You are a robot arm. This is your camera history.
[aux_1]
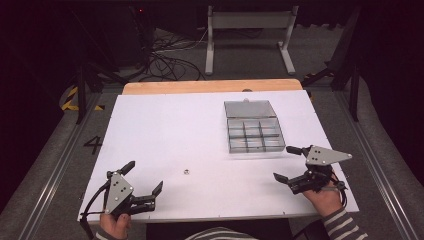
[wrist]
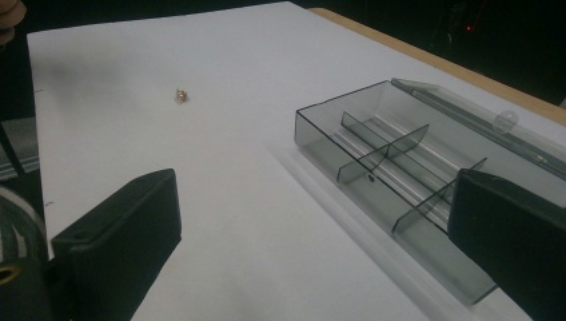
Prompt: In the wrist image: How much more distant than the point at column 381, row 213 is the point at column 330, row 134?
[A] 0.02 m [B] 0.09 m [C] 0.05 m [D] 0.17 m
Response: [B] 0.09 m

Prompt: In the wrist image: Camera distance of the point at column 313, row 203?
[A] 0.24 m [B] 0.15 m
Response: [A] 0.24 m

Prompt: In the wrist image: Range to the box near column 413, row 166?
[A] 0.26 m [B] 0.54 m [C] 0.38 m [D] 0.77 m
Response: [A] 0.26 m

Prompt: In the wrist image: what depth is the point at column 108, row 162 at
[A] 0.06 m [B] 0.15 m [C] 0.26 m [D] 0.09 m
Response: [C] 0.26 m

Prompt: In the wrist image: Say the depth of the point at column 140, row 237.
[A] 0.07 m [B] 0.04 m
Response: [A] 0.07 m

